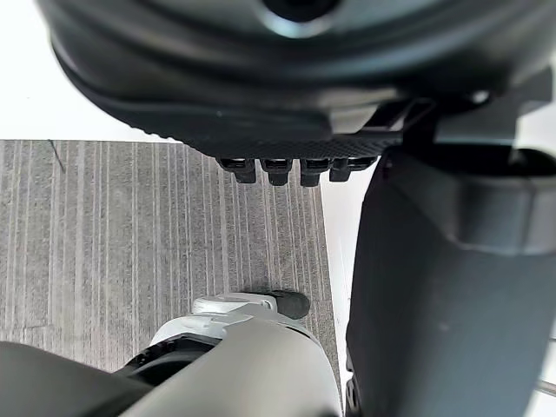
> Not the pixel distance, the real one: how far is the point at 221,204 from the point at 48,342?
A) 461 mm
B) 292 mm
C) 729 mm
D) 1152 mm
A
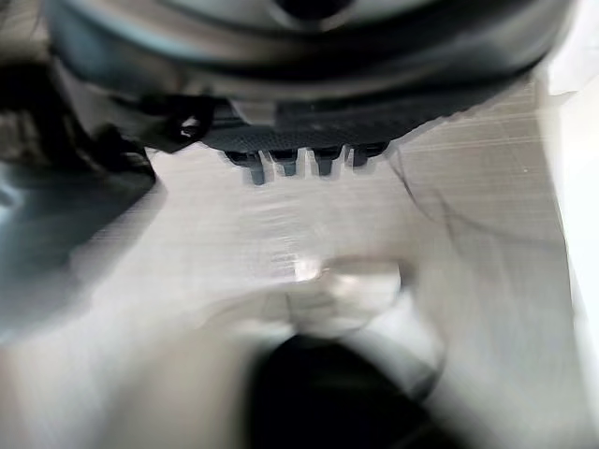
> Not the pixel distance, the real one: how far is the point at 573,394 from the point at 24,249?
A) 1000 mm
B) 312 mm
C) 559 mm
B
